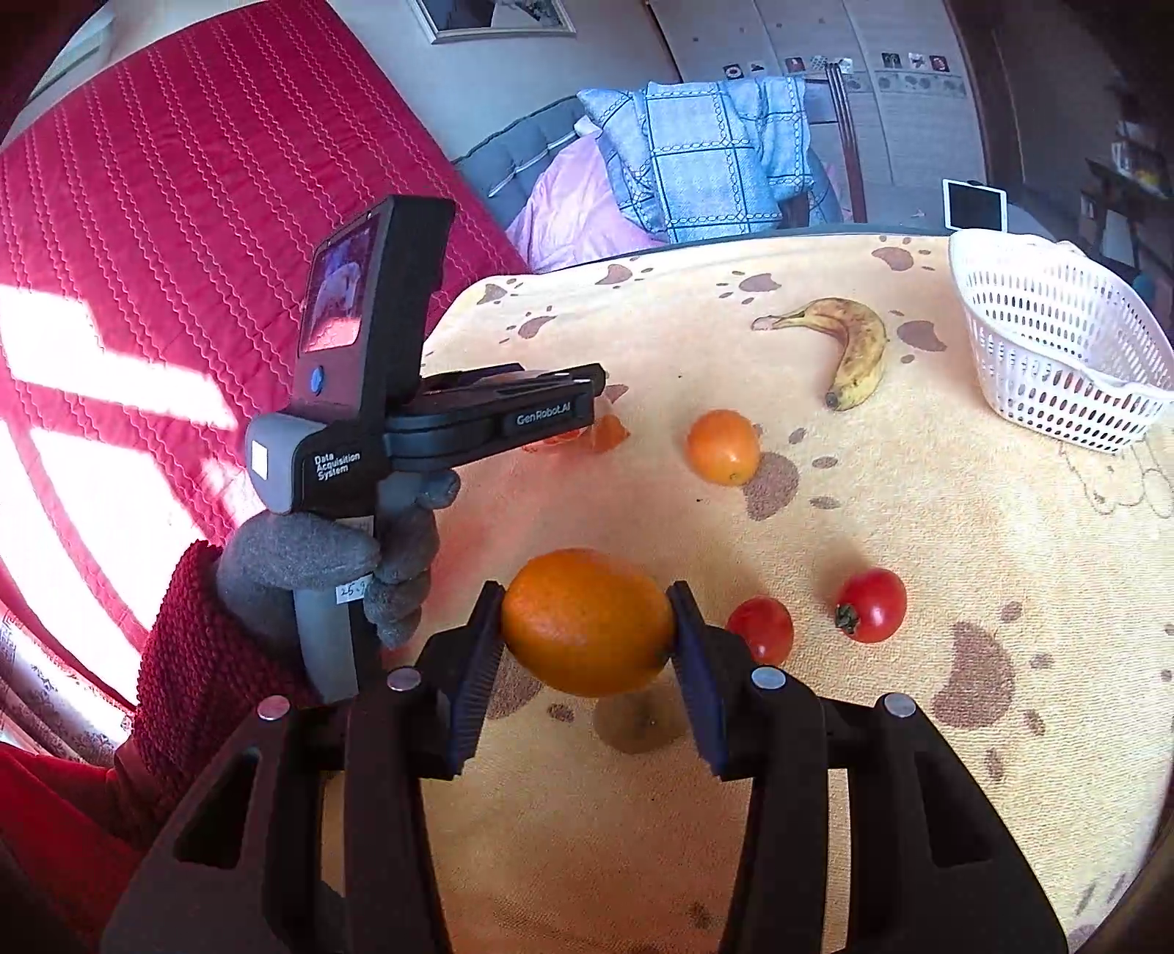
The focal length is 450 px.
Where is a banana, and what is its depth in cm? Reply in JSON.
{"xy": [850, 323], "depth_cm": 24.8}
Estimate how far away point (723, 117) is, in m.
0.518
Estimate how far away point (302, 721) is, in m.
0.065
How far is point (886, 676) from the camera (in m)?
0.134
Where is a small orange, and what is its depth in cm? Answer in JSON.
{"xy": [588, 624], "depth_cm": 10.2}
